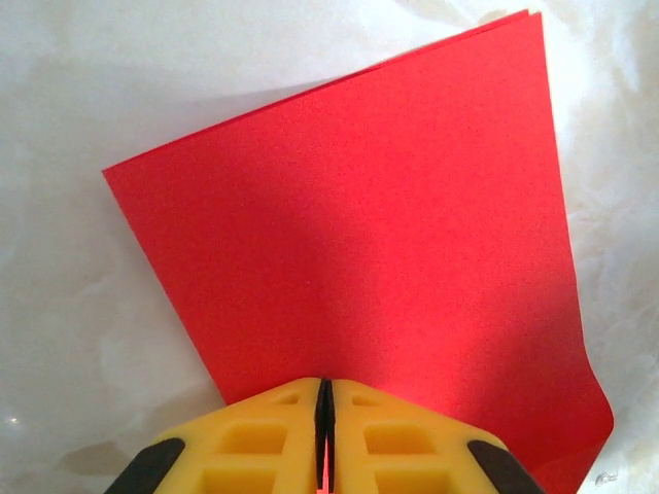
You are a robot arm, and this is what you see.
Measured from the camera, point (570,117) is 104 millimetres away.
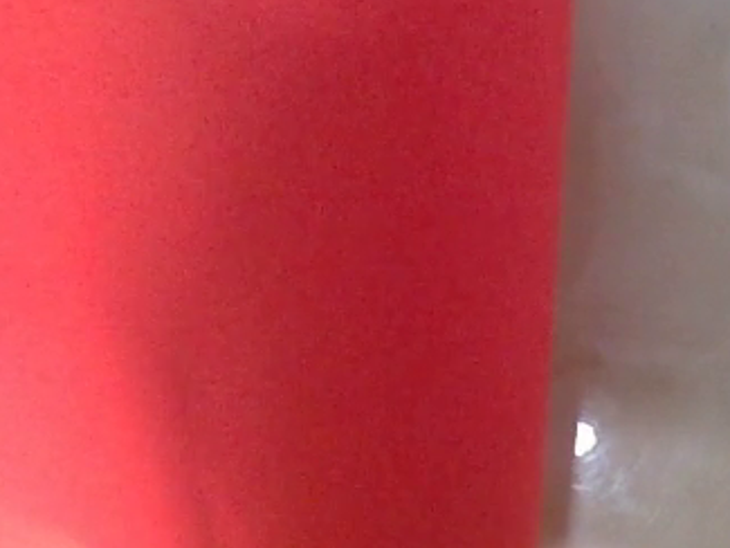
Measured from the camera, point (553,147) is 63 millimetres away.
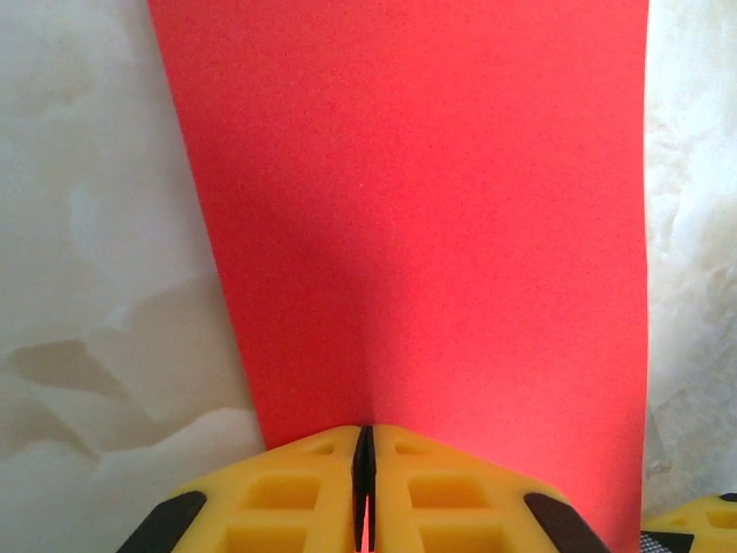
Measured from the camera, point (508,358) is 104 millimetres away.
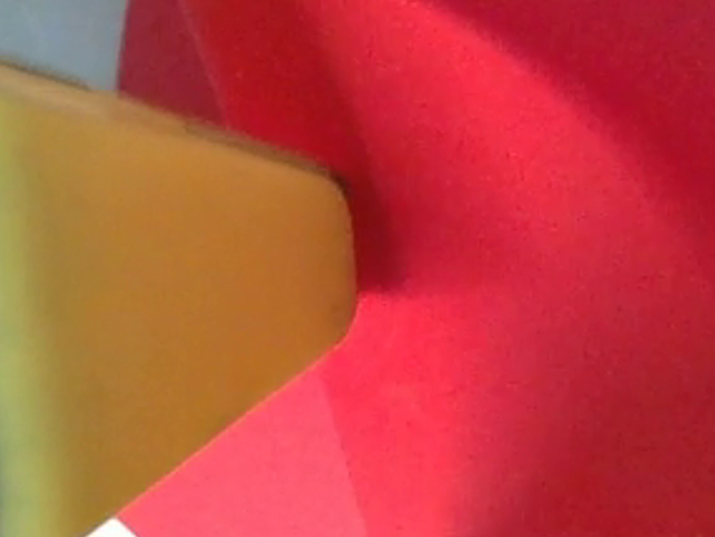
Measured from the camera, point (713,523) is 93 millimetres away.
